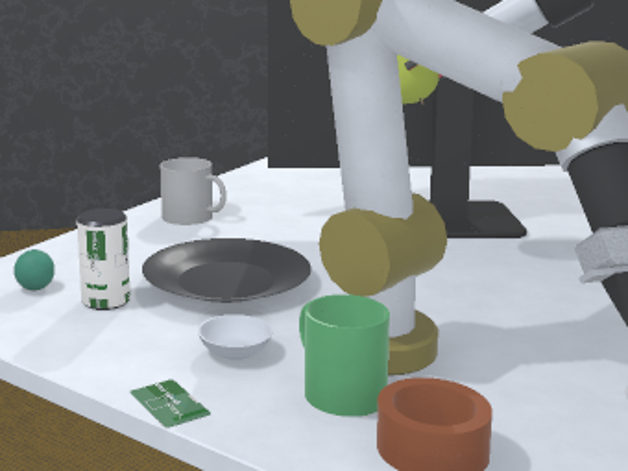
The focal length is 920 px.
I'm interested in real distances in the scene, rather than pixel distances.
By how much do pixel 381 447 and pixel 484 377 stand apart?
0.676ft

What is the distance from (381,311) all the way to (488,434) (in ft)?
0.56

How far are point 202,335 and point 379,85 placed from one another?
1.166ft

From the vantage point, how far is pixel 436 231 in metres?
1.07

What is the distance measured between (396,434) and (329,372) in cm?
10.9

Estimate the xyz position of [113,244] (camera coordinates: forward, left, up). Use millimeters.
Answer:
(1175, 256, -14)

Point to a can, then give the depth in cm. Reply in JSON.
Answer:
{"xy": [104, 259], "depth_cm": 117.5}

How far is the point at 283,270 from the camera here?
132.8cm

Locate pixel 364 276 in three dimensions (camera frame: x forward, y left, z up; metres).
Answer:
(1.041, -0.053, -0.043)

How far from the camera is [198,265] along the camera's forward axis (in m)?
1.35

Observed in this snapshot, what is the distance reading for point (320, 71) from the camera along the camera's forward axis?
1.47m

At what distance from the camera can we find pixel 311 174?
72.21 inches

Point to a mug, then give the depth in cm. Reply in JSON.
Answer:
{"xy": [344, 353], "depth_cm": 96.0}

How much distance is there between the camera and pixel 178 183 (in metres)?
1.51

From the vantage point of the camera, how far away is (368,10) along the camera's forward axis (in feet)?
3.16

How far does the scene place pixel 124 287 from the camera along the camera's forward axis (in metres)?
1.21

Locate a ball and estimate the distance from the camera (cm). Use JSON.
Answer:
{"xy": [34, 270], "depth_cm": 122.4}
